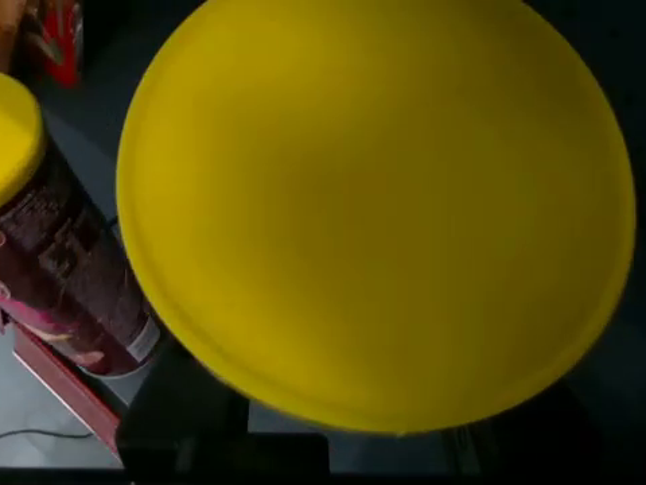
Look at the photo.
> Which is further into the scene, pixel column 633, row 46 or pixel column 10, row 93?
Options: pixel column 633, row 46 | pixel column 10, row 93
pixel column 633, row 46
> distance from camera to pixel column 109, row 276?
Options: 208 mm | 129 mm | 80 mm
208 mm
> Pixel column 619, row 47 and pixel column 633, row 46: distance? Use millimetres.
6 mm
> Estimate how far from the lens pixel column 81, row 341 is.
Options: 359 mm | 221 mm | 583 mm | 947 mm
221 mm
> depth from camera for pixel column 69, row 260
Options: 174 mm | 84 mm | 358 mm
174 mm
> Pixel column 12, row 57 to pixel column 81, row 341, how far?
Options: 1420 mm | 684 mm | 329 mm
329 mm
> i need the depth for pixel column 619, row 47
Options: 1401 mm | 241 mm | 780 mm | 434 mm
241 mm
